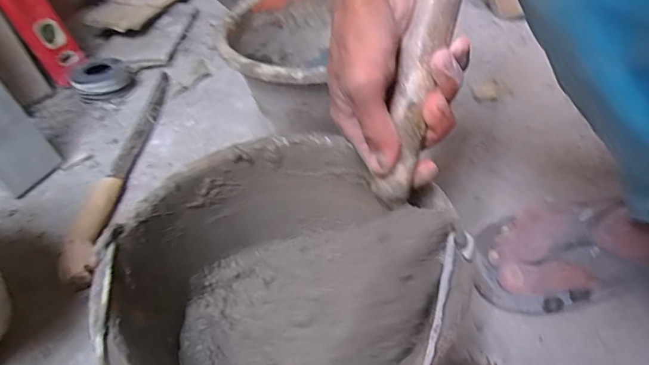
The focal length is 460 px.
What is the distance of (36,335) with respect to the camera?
1.483 ft

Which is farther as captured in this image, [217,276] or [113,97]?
[113,97]

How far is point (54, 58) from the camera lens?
0.74 meters

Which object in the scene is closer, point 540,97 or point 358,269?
point 358,269

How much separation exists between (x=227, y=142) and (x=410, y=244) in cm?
44.1

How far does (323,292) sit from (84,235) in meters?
0.36

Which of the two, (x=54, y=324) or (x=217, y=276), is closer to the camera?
(x=217, y=276)

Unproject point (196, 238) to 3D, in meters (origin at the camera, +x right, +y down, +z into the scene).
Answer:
(-0.107, 0.047, 0.388)

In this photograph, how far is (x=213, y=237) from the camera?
0.40 metres

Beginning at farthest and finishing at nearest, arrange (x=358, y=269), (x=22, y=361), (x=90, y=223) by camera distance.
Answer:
1. (x=90, y=223)
2. (x=22, y=361)
3. (x=358, y=269)

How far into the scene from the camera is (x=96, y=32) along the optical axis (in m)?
0.85

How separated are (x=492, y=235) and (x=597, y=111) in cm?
18.4

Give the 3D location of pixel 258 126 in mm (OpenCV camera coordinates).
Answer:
(-96, -82, 674)

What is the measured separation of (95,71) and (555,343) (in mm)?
727

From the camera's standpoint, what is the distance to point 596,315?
0.42 m

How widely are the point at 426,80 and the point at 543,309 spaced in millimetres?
267

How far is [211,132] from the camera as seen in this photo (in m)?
0.67

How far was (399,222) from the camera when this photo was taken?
0.29 m

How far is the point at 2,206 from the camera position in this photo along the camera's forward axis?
22.79 inches

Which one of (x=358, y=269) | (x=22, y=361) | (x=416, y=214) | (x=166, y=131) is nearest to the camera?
(x=358, y=269)

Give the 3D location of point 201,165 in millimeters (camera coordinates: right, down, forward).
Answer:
(-100, -14, 374)

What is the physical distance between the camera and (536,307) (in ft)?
1.42

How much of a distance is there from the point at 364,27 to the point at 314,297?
0.521ft
